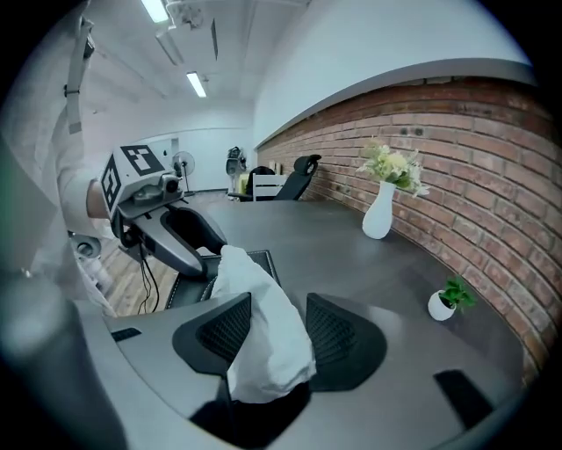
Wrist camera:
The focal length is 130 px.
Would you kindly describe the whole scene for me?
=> A wide-angle view shows a dark table beside a brick wall, with a flower arrangement and a small potted plant standing on it. In the foreground, black gripper fingers hold a white, crumpled material, while another hand-held device with black-and-white markers reaches in from the left. Behind the table are office chairs, a standing fan and white walls under bright ceiling lights.
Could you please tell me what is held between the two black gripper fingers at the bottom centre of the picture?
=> A piece of white cloth
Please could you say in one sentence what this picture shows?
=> The picture shows two gripper devices handling a white, soft material at a dark table in a room with a brick wall and office chairs.
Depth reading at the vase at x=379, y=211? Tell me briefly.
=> Around 39.6 cm.
